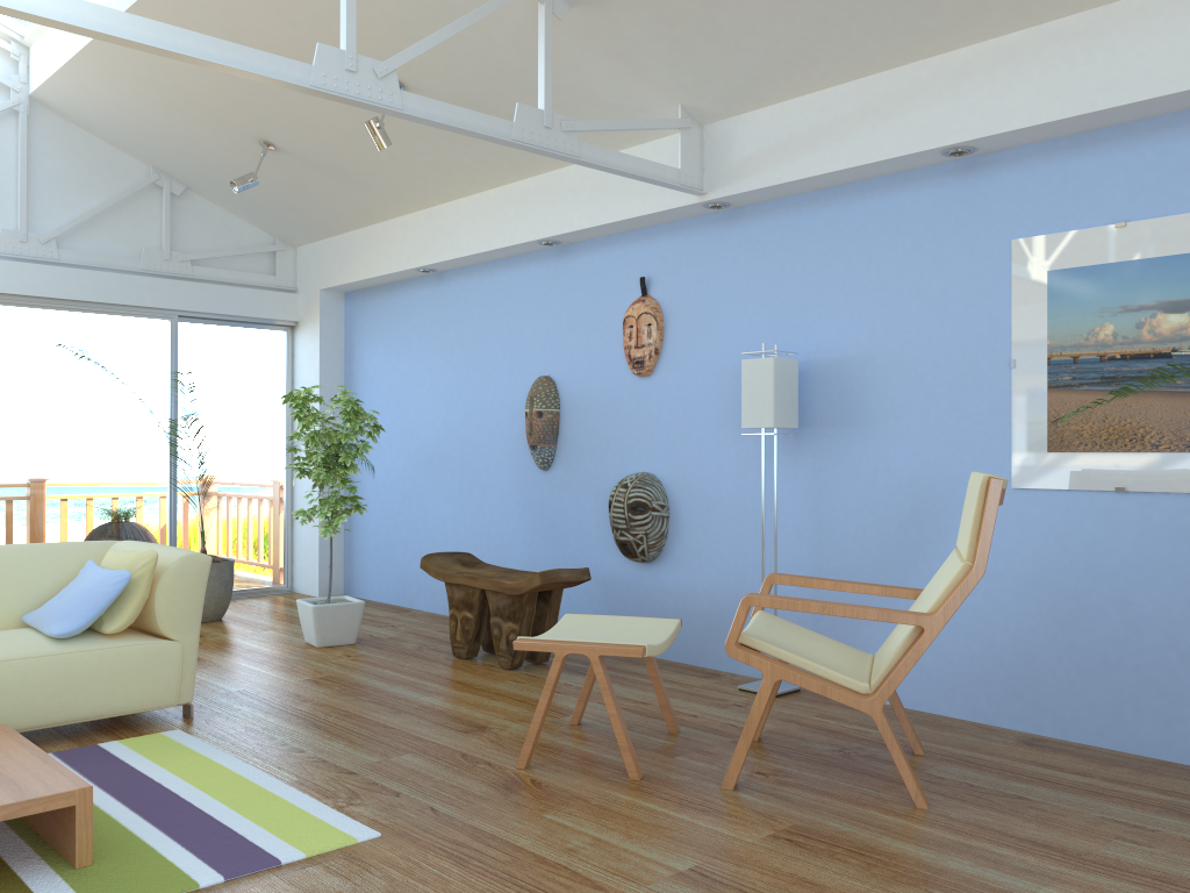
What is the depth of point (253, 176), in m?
6.07
